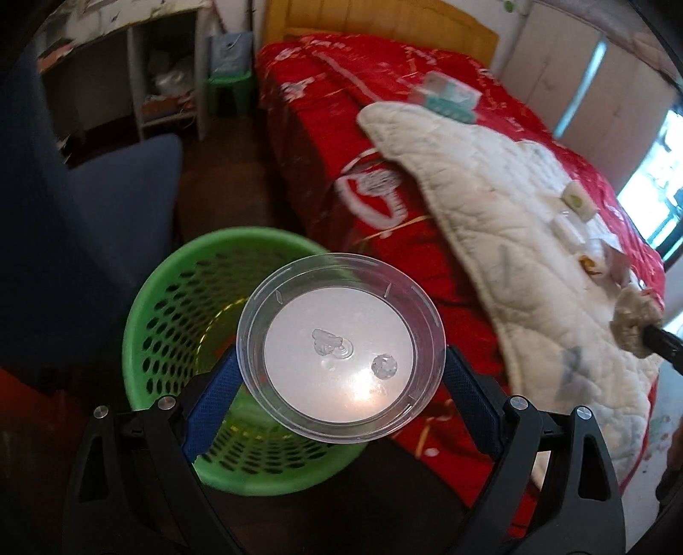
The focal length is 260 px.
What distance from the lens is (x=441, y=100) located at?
48.1cm

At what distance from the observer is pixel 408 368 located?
0.11m

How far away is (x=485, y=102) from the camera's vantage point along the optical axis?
101.3cm

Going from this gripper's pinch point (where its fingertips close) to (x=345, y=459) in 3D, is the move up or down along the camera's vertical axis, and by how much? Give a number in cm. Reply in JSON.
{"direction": "down", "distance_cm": 12.9}

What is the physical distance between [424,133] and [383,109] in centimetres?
11.8

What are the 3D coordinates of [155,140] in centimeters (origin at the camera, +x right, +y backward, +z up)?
(-38.7, -38.4, 27.8)

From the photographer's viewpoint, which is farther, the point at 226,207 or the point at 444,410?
the point at 226,207

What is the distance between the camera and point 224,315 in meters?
0.41

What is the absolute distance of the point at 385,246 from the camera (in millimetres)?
322

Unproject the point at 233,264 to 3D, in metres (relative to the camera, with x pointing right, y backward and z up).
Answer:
(-0.132, -0.297, 0.013)

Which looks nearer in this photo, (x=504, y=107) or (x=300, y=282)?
(x=300, y=282)

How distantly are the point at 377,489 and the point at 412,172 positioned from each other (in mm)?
372

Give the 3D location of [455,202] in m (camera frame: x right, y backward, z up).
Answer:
(0.134, -0.286, 0.087)

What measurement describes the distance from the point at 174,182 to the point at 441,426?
50.6cm

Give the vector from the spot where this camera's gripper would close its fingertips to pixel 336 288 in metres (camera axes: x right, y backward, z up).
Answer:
(-0.003, -0.002, 0.028)

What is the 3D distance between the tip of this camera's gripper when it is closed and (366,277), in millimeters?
36

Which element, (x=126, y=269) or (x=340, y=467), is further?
(x=126, y=269)

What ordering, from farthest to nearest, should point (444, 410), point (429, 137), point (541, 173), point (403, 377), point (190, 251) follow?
point (541, 173), point (429, 137), point (190, 251), point (444, 410), point (403, 377)

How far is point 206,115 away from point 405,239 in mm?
1450

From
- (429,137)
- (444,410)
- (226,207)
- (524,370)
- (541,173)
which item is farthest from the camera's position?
(226,207)

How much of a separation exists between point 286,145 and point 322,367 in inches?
27.85

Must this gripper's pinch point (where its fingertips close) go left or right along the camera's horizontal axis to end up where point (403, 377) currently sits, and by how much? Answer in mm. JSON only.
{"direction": "right", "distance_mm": 28}

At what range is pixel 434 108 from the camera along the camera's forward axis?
1.614 ft

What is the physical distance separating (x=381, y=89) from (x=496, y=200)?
17.52 inches

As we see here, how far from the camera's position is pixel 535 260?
228 mm

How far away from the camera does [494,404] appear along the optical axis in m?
0.07

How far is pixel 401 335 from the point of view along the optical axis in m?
0.12
